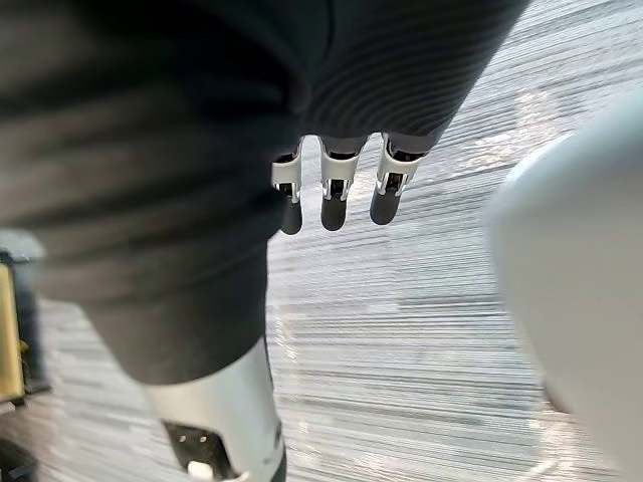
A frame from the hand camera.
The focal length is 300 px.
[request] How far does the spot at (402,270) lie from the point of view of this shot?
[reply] Depth: 0.598 m.
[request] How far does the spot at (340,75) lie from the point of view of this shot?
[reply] Depth: 0.070 m.
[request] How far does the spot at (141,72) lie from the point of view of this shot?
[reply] Depth: 0.040 m.
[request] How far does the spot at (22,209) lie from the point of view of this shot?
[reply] Depth: 0.044 m.
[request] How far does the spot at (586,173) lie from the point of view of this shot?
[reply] Depth: 0.143 m.
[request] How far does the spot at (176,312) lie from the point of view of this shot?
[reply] Depth: 0.055 m.
